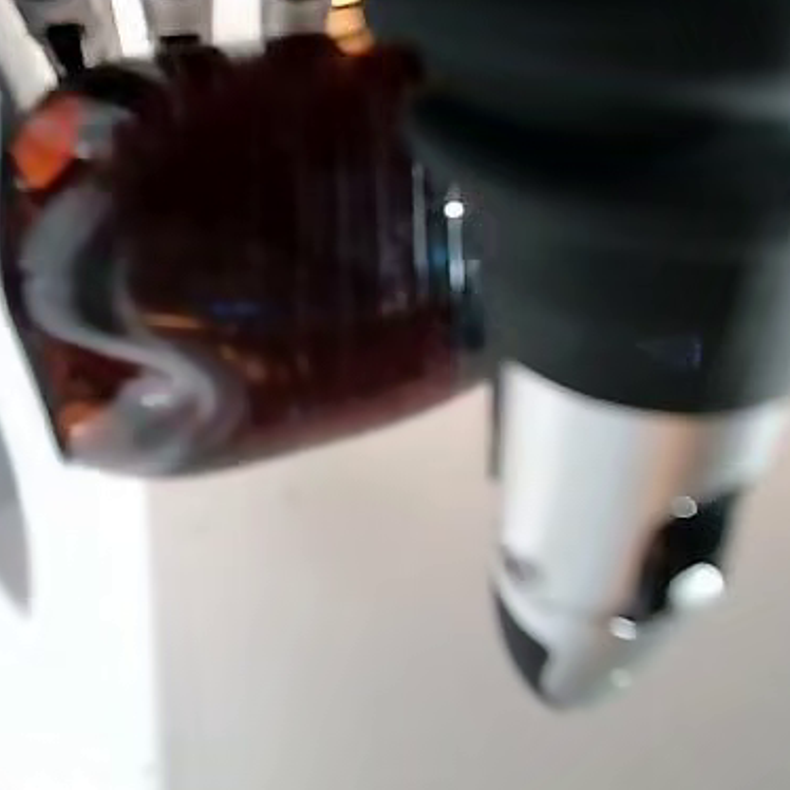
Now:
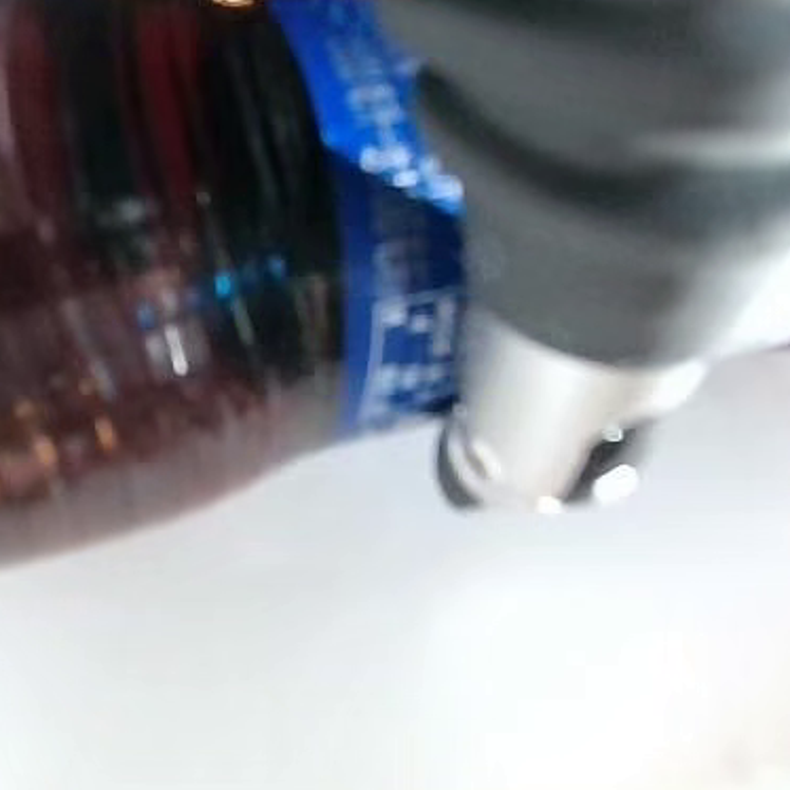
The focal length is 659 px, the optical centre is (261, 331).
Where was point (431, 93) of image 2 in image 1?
on the gripper
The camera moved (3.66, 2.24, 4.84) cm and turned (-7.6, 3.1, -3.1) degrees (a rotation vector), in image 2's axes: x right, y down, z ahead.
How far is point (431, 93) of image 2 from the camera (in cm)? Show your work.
Same point in image 1: it moves with the camera, so can't triangulate
Depth: about 6.2 cm
